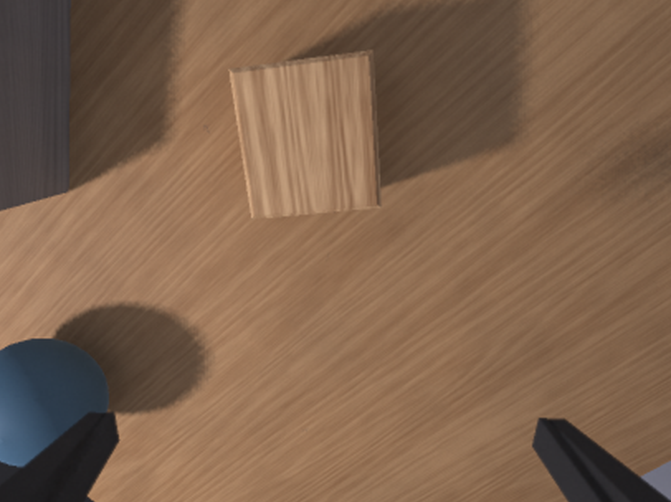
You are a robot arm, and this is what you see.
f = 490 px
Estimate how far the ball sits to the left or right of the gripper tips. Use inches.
left by 4.5

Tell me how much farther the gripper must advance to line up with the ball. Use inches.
2.7

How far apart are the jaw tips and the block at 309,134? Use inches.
3.6

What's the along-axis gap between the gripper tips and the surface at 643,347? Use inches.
3.9

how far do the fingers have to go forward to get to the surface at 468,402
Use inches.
4.1

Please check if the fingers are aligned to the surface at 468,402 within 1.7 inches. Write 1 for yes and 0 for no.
0

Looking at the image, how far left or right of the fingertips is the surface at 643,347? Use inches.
right by 5.7

